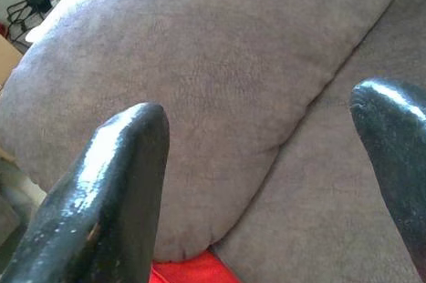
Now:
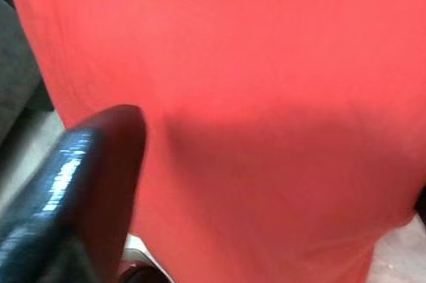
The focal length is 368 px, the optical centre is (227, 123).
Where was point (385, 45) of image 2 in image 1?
out of view
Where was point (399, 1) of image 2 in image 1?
out of view
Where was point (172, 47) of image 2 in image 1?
out of view
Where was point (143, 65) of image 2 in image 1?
out of view
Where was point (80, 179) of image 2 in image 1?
on the gripper
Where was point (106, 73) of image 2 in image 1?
out of view
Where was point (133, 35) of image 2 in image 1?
out of view
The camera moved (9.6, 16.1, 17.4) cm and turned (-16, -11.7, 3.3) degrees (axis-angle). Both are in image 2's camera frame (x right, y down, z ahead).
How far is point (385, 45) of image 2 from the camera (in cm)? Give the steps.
Same point in image 1: out of view, so can't triangulate
Estimated depth ~ 6.9 cm
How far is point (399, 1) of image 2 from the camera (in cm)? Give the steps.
Same point in image 1: out of view, so can't triangulate
Estimated depth ~ 6.7 cm
